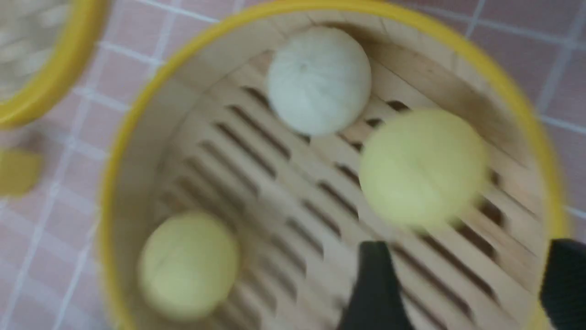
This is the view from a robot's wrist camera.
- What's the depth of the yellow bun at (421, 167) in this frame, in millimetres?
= 181
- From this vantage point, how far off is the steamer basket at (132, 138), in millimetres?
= 239
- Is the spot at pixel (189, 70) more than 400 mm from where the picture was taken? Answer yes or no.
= no
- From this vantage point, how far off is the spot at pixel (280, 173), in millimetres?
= 239
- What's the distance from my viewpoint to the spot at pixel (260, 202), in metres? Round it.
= 0.24
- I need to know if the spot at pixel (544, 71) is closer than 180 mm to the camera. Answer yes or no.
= no
